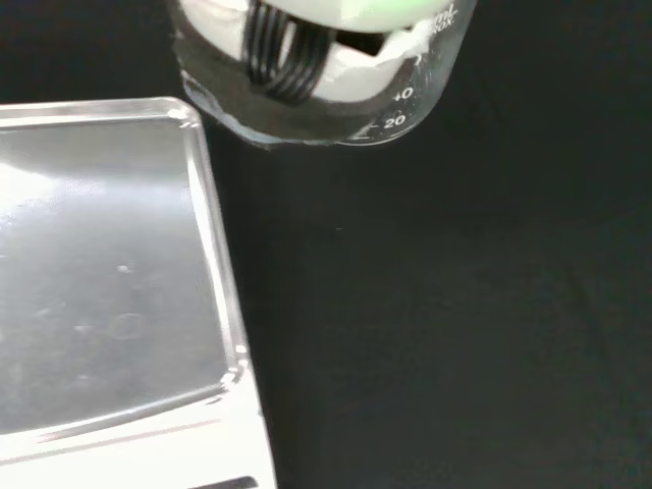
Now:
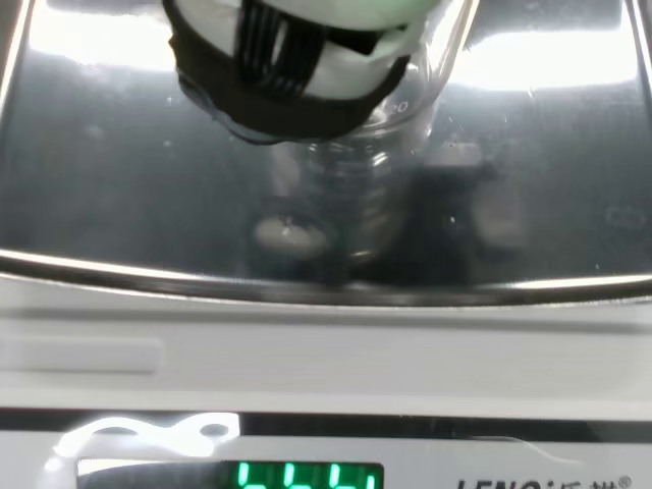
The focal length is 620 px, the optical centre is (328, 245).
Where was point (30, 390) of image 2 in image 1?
out of view
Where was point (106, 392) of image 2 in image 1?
out of view
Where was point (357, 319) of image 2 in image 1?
[27, 456]
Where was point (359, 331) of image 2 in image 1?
[29, 464]
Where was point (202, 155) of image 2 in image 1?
out of view
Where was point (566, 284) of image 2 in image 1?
[159, 403]
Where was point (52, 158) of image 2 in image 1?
out of view
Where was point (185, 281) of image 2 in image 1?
out of view
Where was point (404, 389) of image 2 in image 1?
out of view
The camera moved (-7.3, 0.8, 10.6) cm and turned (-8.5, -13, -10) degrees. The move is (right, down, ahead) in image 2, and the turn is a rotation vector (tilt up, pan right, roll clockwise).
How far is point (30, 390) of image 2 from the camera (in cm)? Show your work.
Same point in image 1: out of view, so can't triangulate
Depth ≈ 15.1 cm
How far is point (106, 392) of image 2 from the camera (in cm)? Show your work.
Same point in image 1: out of view, so can't triangulate
Depth ≈ 15.2 cm
